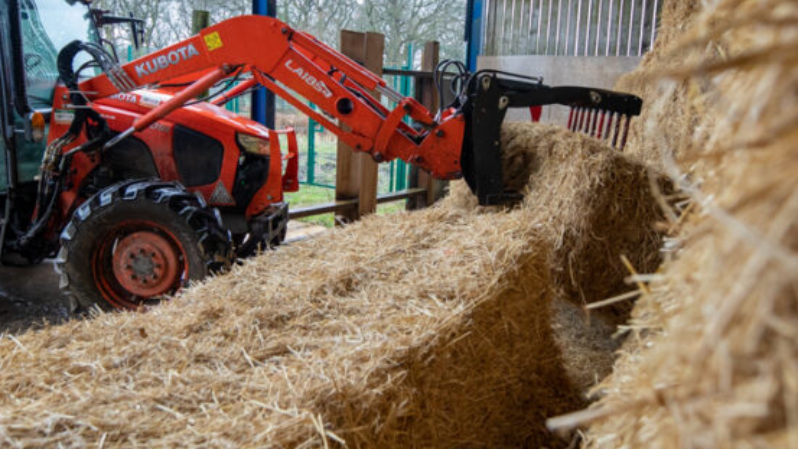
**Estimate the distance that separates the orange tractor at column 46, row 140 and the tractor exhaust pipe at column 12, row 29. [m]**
My estimate is 0.766m.

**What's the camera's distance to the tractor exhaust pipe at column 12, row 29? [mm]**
Looks like 4457mm.

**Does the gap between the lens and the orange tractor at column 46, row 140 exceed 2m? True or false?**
True

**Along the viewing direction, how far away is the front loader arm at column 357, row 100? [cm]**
The camera is 465.4cm from the front loader arm at column 357, row 100.

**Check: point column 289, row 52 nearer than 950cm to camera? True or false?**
True

